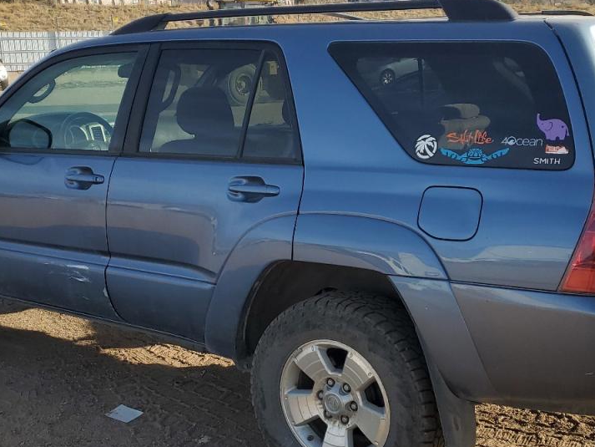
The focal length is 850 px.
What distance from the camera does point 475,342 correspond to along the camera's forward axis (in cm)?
302

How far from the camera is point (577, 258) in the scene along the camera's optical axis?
110 inches

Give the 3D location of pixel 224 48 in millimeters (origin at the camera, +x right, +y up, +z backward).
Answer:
(-332, 789, -3867)

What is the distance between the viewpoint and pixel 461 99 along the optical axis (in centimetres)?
315

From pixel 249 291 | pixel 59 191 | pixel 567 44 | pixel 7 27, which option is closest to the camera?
pixel 567 44

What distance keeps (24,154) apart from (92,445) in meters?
1.56

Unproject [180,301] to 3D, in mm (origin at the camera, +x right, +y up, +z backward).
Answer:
(-528, -351, -3841)

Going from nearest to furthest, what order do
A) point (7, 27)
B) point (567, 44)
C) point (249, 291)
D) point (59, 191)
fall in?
point (567, 44) < point (249, 291) < point (59, 191) < point (7, 27)

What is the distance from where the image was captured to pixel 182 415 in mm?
4325

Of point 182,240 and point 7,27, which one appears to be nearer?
point 182,240

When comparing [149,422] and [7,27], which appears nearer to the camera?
[149,422]

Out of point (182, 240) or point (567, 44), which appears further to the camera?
point (182, 240)

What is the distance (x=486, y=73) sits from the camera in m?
3.12

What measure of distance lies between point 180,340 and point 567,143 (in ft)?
6.61

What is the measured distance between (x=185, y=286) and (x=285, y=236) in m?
0.64

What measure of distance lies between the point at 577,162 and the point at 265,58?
1.46 m

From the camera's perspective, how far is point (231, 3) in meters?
5.57

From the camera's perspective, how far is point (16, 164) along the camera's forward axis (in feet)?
14.7

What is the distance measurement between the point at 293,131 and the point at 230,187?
14.3 inches

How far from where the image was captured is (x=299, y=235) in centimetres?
338

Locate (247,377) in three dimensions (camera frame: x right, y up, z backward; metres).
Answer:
(-0.29, -0.88, -4.82)

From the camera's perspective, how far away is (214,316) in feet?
12.2

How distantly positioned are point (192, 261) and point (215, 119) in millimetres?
647
